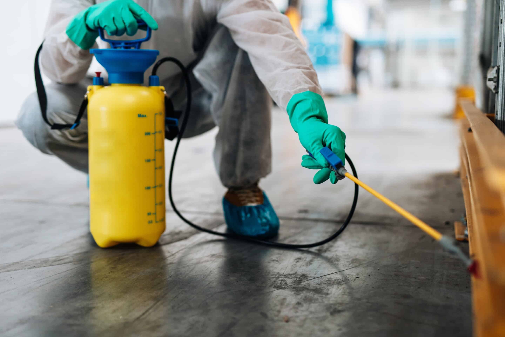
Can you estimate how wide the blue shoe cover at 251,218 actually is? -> 0.13 meters
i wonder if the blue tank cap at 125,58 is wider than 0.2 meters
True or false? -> false
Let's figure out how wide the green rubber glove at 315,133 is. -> 0.09 meters
